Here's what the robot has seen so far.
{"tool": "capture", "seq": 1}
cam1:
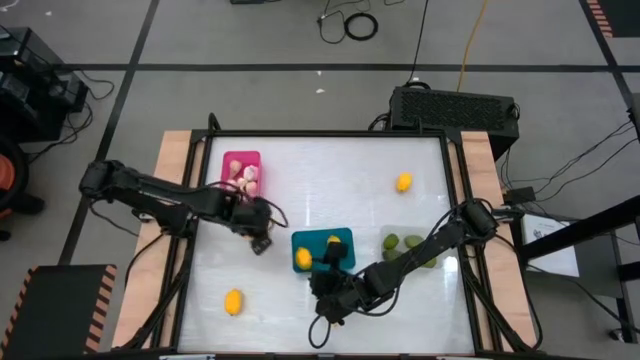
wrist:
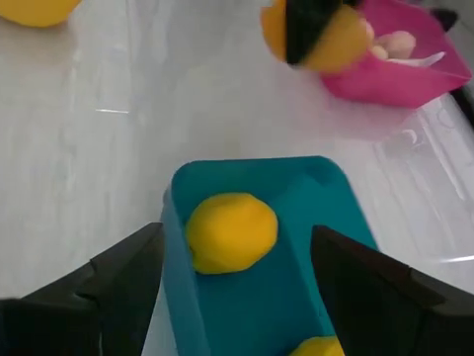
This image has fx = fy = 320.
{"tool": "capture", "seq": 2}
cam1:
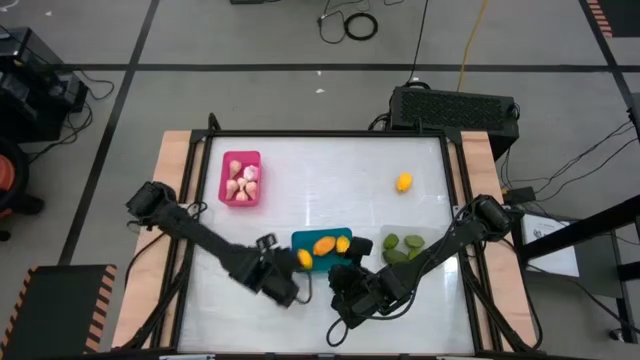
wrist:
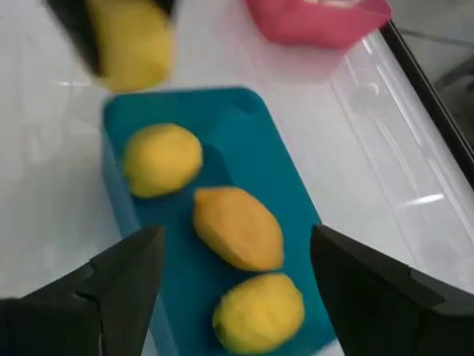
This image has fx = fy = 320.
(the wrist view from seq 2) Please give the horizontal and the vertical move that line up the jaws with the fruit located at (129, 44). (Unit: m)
left 0.053 m / up 0.063 m
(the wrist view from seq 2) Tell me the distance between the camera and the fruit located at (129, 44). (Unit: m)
0.166 m
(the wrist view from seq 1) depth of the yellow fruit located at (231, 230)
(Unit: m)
0.182 m
